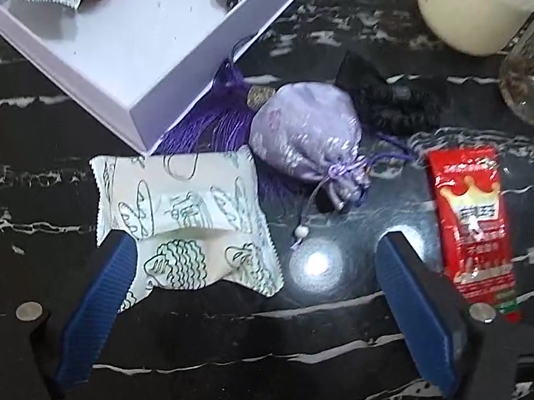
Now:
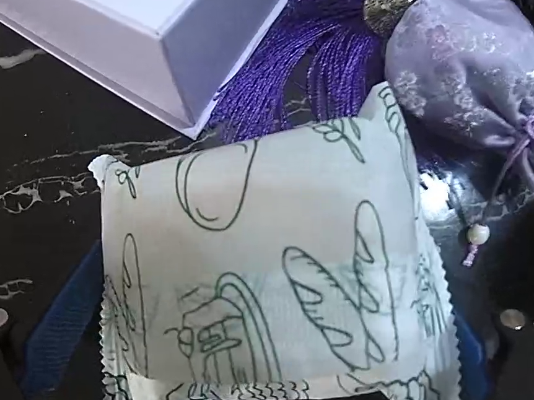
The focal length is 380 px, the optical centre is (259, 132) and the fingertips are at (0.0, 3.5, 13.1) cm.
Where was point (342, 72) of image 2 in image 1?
[232, 131]
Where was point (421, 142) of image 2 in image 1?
[268, 172]
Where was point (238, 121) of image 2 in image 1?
[172, 151]
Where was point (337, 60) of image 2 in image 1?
[230, 124]
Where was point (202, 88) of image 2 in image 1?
[153, 133]
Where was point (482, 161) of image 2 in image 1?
[304, 188]
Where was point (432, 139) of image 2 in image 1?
[274, 171]
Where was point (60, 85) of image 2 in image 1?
[79, 119]
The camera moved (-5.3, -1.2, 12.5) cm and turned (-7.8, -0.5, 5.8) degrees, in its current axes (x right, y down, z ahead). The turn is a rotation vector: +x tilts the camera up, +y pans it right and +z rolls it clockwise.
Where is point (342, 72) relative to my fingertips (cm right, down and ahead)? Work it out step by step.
Same point in image 1: (232, 131)
Lens distortion: small
Without the rotation = (232, 131) rotated by (7.8, 0.5, -5.8) degrees = (232, 82)
Shift in x = 232 − 342 = -110 px
Pixels from centre = 232 − 259 = -27 px
Depth = (focal length × move right − pixels from centre × move ahead) / shift = (380 × (-5.3) − (-27) × 12.5) / (-110) = (-2014 − (-337.5)) / (-110) = -1676.5 / (-110) = 15.2 cm
Right of the camera = (x − centre x) × depth / focal length = (342 − 259) × 15.2 / 380 = 3.3 cm
Down from the camera = (y − centre y) × depth / focal length = (72 − 132) × 15.2 / 380 = -2.4 cm
Offset = (right, down, depth) − fingertips = (3.3, -2.4, 15.2) − (0.0, 3.5, 13.1) = (3.3, -5.9, 2.1) cm
Between the fingers? no
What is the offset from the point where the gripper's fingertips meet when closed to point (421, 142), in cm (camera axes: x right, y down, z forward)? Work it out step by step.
Same point in image 1: (268, 172)
Lens distortion: small
Without the rotation = (268, 172) rotated by (7.8, 0.5, -5.8) degrees = (273, 119)
Shift in x = 273 − 421 = -148 px
Pixels from centre = 273 − 259 = 14 px
Depth = (focal length × move right − pixels from centre × move ahead) / shift = (380 × (-5.3) − 14 × 12.5) / (-148) = (-2014 − 175) / (-148) = -2189 / (-148) = 14.8 cm
Right of the camera ≈ 6.7 cm
Down from the camera ≈ 0.4 cm
Offset = (right, down, depth) − fingertips = (6.7, 0.4, 14.8) − (0.0, 3.5, 13.1) = (6.7, -3.1, 1.7) cm
Between the fingers? no
